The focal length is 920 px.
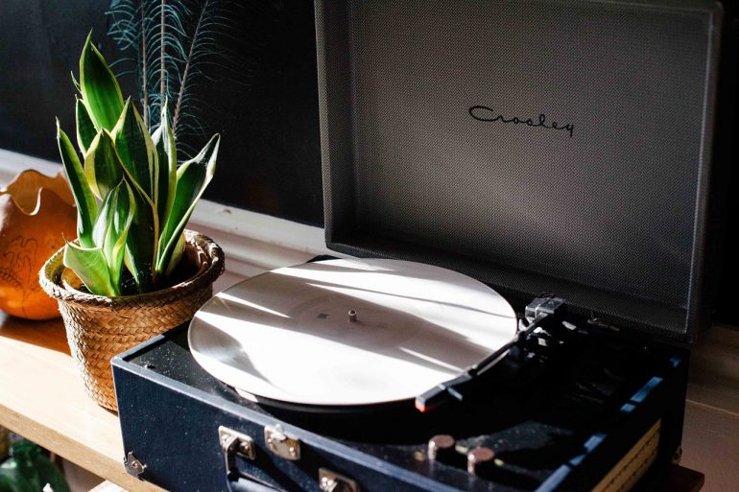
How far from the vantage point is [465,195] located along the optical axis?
1023 millimetres

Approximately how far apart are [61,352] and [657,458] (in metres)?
0.73

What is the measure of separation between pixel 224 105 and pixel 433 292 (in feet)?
1.66

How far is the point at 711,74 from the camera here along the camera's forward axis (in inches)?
29.8

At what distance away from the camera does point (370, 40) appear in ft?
3.36

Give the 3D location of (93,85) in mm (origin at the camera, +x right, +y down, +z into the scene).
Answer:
(-294, -171, 981)

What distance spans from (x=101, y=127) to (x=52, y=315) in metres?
0.37

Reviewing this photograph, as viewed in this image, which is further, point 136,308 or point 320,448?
point 136,308

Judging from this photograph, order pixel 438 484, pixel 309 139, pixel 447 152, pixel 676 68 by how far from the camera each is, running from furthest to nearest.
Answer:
pixel 309 139, pixel 447 152, pixel 676 68, pixel 438 484

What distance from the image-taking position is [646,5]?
0.79m

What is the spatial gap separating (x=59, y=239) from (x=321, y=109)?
1.37ft

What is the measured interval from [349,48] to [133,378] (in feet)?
1.46

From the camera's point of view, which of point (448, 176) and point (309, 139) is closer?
point (448, 176)

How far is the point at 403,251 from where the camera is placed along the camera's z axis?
108 centimetres

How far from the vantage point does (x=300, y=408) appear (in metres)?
0.75

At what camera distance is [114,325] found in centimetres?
96

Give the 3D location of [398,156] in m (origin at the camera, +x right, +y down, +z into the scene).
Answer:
(0.03, -0.10, 1.06)

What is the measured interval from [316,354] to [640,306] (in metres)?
0.33

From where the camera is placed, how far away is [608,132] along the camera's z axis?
2.93ft

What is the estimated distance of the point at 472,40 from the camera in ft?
3.11

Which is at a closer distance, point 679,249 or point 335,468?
point 335,468

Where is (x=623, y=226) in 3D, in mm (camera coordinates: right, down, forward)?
(253, -19, 917)

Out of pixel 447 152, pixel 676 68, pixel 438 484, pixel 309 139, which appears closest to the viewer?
pixel 438 484
